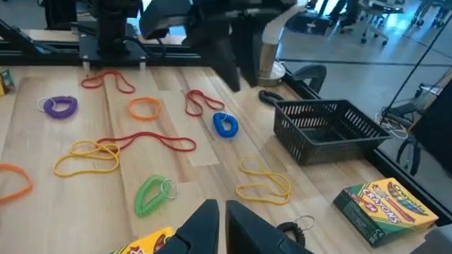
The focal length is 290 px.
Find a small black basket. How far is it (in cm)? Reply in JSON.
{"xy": [326, 132], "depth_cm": 51.2}
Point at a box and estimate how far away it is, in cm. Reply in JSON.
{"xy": [385, 212], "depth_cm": 34.2}
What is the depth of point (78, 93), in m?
0.484
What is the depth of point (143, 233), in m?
0.305
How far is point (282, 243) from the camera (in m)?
0.071
